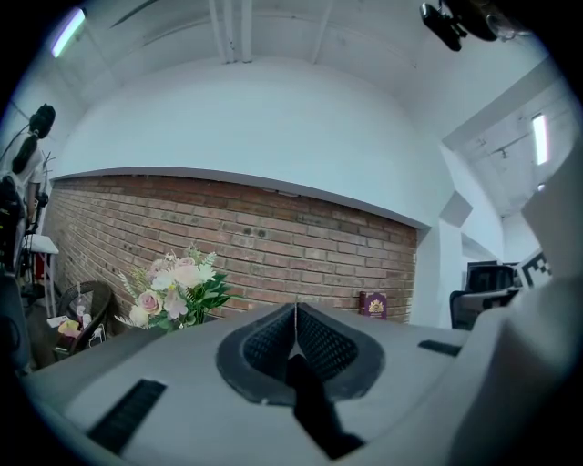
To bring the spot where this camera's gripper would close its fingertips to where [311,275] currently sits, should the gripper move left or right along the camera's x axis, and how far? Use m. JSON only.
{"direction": "right", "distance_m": 0.086}

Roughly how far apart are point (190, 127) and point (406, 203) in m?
1.322

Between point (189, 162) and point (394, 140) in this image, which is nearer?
point (189, 162)

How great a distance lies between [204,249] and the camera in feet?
1.996

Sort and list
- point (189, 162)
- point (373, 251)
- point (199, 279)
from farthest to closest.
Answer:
point (373, 251), point (189, 162), point (199, 279)

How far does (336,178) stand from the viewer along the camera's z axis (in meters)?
0.614

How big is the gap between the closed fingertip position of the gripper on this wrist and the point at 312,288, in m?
0.596

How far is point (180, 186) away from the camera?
63.4 cm

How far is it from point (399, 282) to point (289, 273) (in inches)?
28.66

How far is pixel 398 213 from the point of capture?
0.648 m

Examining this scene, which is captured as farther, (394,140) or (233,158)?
(394,140)

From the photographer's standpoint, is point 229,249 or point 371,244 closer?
point 229,249

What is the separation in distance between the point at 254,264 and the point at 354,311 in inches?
23.55

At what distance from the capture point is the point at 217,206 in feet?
2.138

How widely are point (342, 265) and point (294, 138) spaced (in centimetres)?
70.8

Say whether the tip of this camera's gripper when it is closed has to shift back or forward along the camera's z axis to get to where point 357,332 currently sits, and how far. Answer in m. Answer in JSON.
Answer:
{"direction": "back", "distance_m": 0.052}

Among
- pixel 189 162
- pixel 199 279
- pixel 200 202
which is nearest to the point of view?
pixel 199 279

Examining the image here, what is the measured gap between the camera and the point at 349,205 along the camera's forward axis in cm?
68.6

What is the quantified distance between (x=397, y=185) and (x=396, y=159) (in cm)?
21.2

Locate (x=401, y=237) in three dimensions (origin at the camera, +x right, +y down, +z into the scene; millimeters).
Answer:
(734, 22, 792)

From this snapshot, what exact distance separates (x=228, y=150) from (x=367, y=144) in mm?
788

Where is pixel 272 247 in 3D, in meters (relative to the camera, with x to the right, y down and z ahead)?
(-0.100, 0.065, 0.662)

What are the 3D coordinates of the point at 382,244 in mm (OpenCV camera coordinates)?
(547, 65, 757)

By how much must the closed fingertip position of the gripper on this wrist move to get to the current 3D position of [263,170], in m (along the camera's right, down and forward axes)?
(-0.139, -0.334, 0.458)

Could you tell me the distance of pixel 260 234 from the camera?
66.3 centimetres

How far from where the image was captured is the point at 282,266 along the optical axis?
65.4 cm

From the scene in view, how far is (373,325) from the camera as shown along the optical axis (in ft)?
0.207
